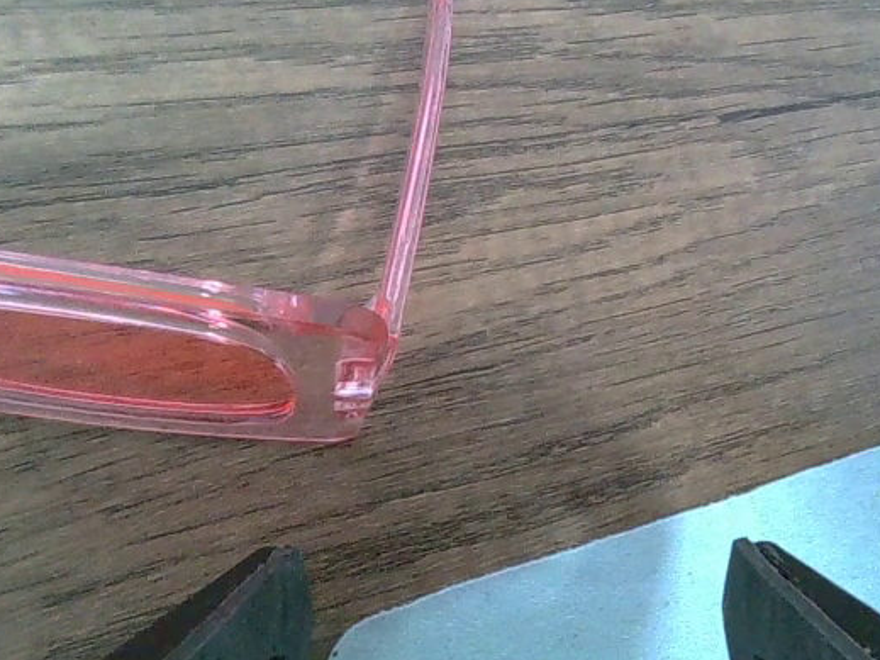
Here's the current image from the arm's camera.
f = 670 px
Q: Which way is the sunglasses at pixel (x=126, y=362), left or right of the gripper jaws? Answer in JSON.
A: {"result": "left"}
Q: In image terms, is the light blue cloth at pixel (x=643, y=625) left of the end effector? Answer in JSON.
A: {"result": false}
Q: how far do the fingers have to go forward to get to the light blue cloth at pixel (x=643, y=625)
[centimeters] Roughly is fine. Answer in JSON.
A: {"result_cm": 1}
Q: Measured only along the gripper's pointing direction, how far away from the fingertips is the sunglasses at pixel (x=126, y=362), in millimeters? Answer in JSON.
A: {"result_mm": 17}
